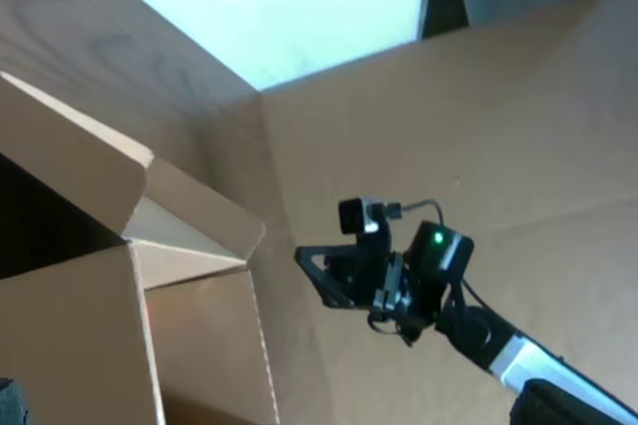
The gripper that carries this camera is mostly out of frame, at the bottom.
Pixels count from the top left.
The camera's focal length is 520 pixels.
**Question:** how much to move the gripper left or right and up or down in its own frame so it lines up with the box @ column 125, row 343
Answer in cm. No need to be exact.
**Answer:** 7 left; 10 down

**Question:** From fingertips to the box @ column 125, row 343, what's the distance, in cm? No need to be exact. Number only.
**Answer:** 18

